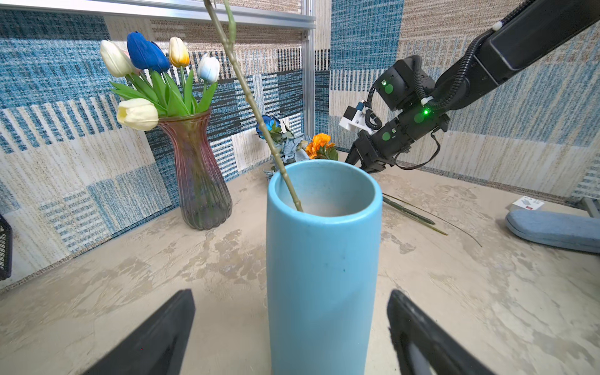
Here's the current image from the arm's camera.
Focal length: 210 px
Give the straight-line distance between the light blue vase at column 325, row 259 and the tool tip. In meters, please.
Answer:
The light blue vase at column 325, row 259 is 0.028 m away.
